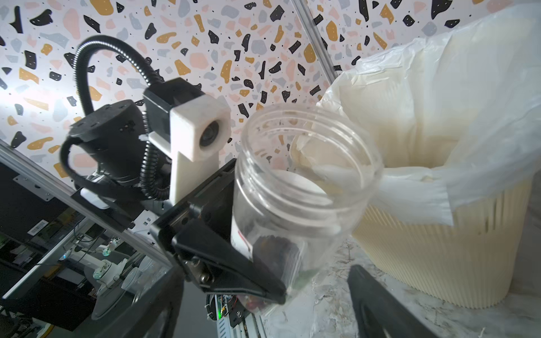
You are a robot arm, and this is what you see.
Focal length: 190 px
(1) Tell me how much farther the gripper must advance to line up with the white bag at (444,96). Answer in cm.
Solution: 24.3 centimeters along the approach axis.
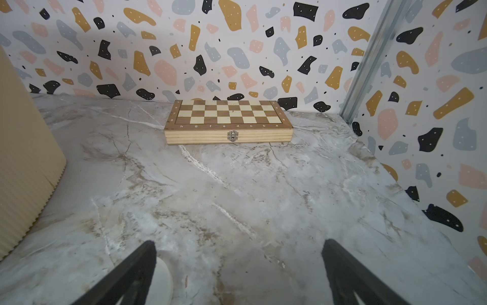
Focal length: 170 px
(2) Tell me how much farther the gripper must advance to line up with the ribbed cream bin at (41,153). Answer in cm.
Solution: 12.7 centimeters along the approach axis.
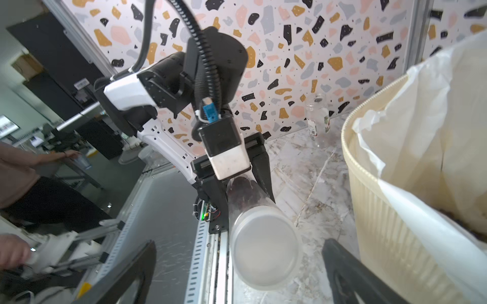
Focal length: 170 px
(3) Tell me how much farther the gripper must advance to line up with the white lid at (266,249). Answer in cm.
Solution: 1.9 centimeters along the approach axis.
